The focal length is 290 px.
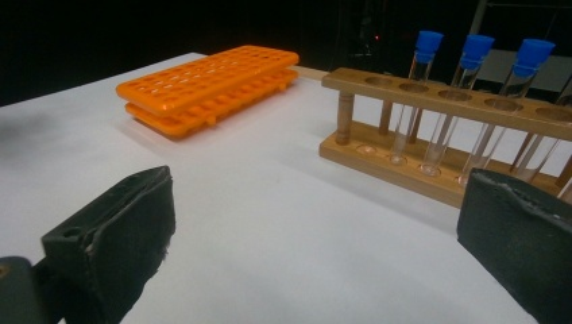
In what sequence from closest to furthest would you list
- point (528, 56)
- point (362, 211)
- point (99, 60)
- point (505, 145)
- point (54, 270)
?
point (54, 270)
point (528, 56)
point (362, 211)
point (505, 145)
point (99, 60)

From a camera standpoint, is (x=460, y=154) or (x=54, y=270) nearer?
(x=54, y=270)

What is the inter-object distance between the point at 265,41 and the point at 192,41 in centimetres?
39.3

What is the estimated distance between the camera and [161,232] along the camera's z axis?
0.08 m

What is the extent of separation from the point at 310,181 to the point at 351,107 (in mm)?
79

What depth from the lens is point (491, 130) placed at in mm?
208

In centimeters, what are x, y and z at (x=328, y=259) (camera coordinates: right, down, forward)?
(3.0, 6.9, 20.5)

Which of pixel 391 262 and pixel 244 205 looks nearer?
pixel 391 262

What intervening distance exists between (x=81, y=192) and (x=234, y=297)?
19.7 cm

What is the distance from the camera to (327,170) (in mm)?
290

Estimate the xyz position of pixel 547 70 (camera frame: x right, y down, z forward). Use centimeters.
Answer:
(118.1, -41.0, 131.5)

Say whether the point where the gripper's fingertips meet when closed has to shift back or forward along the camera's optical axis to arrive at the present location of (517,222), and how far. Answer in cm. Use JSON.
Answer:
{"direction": "back", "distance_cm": 4.4}

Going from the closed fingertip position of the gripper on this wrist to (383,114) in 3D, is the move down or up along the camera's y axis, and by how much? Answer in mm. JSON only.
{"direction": "up", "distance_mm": 55}

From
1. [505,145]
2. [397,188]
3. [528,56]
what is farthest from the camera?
[505,145]

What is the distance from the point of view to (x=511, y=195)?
7.1 cm

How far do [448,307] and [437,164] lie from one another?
11.8 centimetres

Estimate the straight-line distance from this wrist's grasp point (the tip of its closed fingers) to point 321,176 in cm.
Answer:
17.2

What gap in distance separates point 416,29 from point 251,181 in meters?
1.69

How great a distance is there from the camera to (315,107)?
1.342ft

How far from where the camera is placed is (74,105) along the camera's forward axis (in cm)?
45.6

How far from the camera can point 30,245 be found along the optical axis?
0.752 feet

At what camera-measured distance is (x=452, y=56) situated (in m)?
1.93

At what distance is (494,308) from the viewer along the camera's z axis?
171 millimetres

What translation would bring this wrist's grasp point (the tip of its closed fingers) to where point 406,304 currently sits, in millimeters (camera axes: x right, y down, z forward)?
(64, 80, 63)

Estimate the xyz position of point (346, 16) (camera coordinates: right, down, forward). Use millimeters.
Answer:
(307, -733, 1479)

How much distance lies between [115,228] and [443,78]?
235.7cm

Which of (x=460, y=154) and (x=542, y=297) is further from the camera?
(x=460, y=154)
